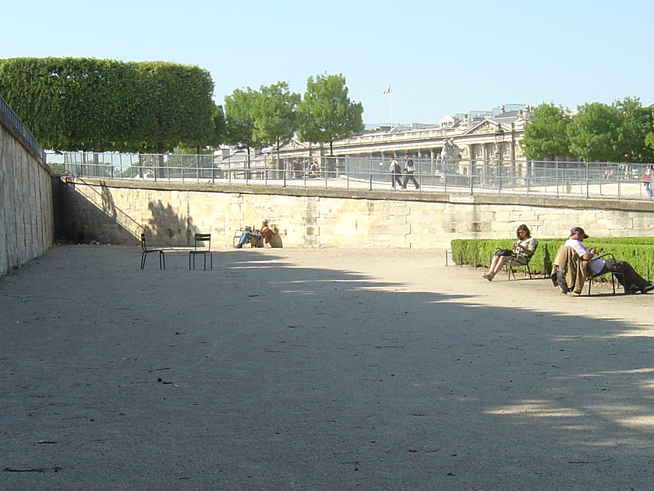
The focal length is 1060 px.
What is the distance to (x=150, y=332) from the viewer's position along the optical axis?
11550 mm

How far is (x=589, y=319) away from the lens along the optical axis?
1238cm

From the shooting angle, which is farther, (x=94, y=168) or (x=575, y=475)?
(x=94, y=168)

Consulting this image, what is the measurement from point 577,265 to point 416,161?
73.9 ft

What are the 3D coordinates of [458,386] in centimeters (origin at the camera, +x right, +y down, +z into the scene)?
(98, 104, 782)

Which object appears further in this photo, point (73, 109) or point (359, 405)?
point (73, 109)

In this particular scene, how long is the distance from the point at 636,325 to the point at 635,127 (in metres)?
59.8

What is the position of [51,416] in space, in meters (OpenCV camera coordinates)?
(-1.78, 1.10, 6.81)

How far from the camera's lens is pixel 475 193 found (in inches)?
1372

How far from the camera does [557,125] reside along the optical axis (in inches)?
3012

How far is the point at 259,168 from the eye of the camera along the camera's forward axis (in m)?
42.8

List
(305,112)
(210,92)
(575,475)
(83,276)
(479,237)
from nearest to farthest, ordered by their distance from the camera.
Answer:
(575,475)
(83,276)
(479,237)
(210,92)
(305,112)

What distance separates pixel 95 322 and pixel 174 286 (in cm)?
605

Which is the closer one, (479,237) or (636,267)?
(636,267)

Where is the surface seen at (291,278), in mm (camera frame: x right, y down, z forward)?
(-713, 652, 20979)

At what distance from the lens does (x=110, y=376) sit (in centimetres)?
847

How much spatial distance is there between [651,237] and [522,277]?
4.02 metres

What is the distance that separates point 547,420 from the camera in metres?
6.51

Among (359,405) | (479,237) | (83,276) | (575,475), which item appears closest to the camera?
(575,475)

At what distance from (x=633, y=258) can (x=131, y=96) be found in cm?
3921

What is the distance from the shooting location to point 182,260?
29.5m

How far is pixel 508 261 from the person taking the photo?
64.3 ft

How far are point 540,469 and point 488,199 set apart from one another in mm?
29578
